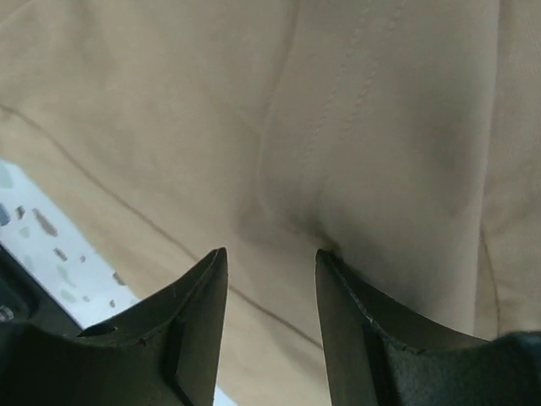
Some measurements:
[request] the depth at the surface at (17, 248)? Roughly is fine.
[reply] 27 cm
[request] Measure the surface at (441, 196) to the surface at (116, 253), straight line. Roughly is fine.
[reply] 16 cm
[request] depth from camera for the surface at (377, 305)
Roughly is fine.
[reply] 9 cm
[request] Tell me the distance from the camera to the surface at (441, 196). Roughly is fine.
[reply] 11 cm
